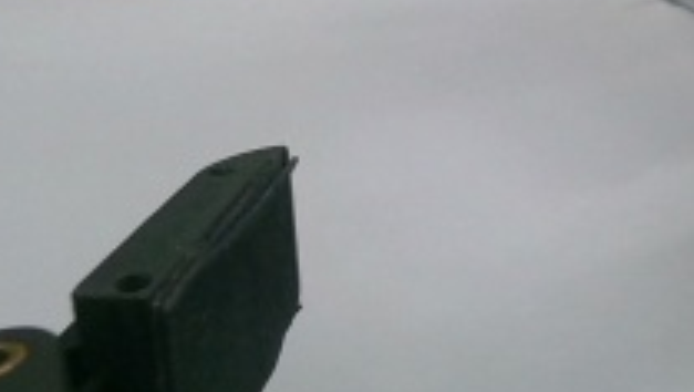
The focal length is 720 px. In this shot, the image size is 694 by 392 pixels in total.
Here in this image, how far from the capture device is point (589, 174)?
27.5 centimetres

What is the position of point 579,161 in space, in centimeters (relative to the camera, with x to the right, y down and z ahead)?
(9.4, -1.4, 28.2)

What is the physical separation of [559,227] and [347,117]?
0.340 feet

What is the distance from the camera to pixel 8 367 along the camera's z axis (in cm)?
6.8

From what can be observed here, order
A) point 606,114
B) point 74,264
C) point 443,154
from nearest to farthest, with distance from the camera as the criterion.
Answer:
point 74,264 < point 443,154 < point 606,114

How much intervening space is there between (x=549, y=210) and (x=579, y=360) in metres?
0.069

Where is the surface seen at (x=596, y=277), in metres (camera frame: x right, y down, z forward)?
(0.081, 0.027, 0.227)

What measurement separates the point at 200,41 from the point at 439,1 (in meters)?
0.140

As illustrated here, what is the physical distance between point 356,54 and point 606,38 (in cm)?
14.3

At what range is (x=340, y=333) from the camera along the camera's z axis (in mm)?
211

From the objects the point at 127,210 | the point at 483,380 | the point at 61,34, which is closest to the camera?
the point at 483,380

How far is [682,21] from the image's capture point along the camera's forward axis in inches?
16.07

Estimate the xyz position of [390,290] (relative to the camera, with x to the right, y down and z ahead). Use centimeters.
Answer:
(1.4, 2.9, 22.4)

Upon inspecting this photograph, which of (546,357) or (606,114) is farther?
(606,114)

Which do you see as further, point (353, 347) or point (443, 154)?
point (443, 154)

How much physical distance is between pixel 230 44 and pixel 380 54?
71 millimetres

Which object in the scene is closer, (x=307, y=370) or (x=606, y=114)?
(x=307, y=370)

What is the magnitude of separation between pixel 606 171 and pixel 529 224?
2.04 inches

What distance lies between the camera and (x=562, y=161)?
0.923 feet

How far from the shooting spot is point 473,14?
1.304 ft

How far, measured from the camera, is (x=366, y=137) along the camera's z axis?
0.962 ft

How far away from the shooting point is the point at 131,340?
7.0 centimetres

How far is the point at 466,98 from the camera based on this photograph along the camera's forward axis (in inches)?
12.63
